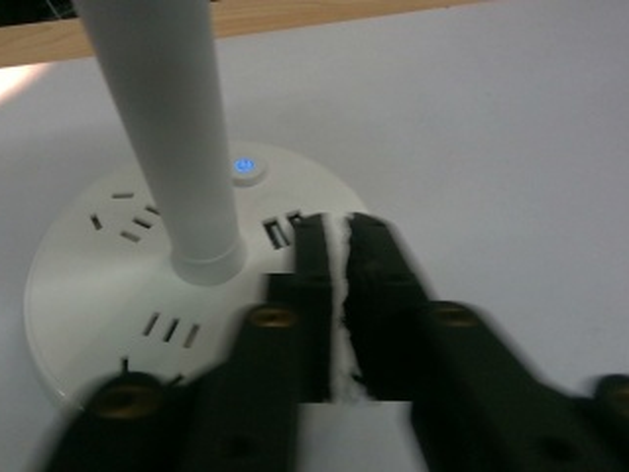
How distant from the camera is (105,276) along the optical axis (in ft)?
0.430

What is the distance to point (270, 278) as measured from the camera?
0.274 ft

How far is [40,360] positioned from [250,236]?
7.1 centimetres

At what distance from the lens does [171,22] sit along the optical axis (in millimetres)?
71

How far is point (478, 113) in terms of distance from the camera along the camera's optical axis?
24.2 cm

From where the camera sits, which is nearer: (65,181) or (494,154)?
(65,181)

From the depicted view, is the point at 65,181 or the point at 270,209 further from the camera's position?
the point at 65,181

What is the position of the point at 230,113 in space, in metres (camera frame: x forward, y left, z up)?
(0.233, 0.046, 0.068)

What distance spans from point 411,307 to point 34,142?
22.0 cm

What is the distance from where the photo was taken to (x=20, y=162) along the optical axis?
20.3 centimetres

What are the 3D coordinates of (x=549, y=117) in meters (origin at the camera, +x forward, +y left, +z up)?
(0.243, -0.131, 0.067)

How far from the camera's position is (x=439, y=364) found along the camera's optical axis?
0.207ft

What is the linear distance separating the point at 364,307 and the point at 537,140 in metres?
0.195

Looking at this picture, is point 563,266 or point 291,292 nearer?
point 291,292

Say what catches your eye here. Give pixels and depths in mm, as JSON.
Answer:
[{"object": "lit blue button", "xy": [244, 168], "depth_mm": 162}]

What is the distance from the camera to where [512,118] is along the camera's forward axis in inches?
9.45

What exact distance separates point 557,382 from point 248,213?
4.81 inches

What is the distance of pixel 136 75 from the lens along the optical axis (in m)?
0.076
